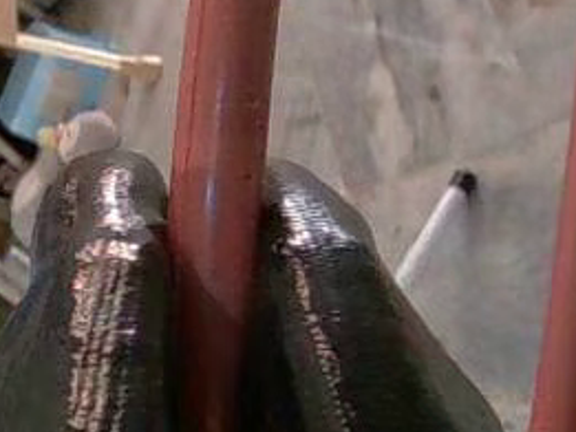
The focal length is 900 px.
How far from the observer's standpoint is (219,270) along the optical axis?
0.07 m

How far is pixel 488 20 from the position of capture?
121.2cm

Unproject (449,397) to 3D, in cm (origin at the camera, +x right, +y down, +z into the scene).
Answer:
(1.1, 1.2, 6.6)

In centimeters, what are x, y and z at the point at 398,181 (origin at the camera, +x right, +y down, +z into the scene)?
(14.6, -4.8, 127.2)

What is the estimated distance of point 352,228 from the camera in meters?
0.08

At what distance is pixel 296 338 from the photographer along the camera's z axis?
6.7 cm

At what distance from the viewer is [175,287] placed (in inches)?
2.89

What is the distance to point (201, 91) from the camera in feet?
0.25

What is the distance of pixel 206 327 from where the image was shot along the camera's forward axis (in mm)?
73

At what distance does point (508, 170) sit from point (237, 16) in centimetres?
109.2

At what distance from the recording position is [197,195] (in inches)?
2.95

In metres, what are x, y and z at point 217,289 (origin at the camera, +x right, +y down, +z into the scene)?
(-0.006, 0.006, 0.074)

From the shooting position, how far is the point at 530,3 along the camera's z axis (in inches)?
45.99
